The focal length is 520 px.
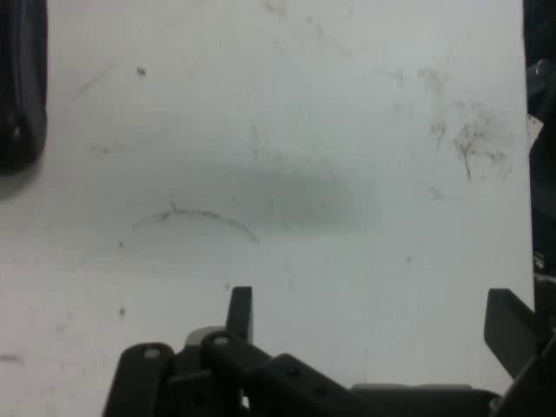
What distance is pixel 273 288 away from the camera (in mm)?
304

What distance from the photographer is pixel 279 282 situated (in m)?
0.305

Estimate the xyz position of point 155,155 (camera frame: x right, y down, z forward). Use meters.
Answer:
(-0.070, -0.030, 0.300)

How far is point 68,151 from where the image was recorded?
0.295 m

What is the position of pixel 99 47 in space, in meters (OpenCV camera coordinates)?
(-0.102, -0.091, 0.301)

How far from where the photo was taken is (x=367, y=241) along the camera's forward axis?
31.9 cm

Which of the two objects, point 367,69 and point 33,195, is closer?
point 33,195

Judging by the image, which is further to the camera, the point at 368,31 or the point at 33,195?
the point at 368,31

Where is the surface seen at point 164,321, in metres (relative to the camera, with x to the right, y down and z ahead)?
(-0.063, 0.064, 0.294)

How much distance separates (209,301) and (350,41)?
0.180 metres

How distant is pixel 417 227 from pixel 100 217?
18.9 cm

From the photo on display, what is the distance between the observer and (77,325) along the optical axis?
0.943ft

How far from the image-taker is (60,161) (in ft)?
0.963

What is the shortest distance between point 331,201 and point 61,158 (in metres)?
0.156

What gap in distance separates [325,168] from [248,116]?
0.055m

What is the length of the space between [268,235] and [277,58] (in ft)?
0.351

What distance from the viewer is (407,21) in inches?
13.44

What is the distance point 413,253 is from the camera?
12.85 inches

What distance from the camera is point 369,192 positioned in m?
0.322

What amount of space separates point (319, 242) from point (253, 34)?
131 millimetres
